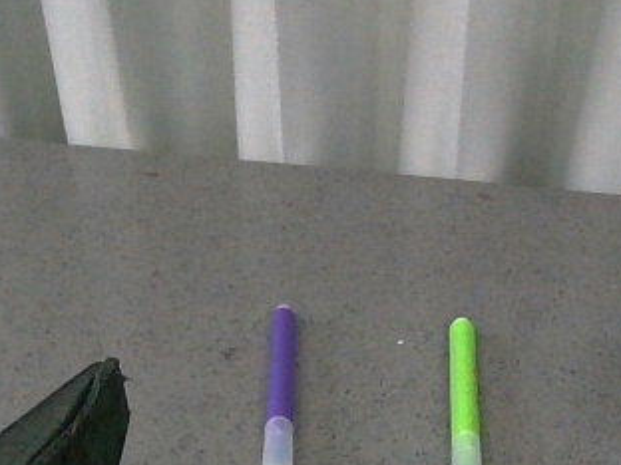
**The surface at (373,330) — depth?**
The depth is 50.5 cm.

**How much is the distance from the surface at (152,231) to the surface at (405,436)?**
Looks like 26.9 cm.

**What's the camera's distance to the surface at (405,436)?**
Its depth is about 42.9 cm.

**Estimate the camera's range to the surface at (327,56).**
Maybe 65.7 cm.

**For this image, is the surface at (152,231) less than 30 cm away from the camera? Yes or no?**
No

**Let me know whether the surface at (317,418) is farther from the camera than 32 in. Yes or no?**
No

